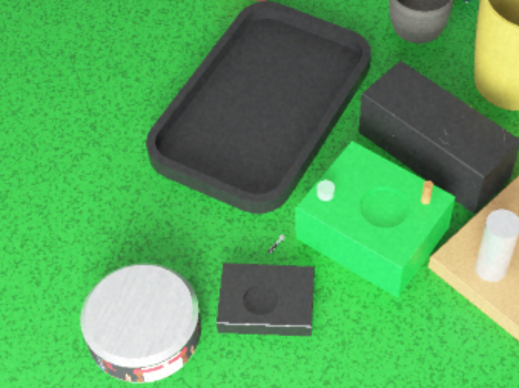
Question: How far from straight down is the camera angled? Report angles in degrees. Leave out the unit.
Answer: 35

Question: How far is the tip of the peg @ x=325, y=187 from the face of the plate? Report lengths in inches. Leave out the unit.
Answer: 0.3

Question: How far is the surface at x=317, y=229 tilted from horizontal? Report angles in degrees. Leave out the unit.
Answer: 89

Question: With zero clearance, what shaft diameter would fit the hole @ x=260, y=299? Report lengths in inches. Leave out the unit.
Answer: 1.0

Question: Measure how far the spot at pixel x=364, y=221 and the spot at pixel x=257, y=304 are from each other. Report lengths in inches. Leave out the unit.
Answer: 4.1

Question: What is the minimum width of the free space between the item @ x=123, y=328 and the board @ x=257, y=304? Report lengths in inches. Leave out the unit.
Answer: 0.5

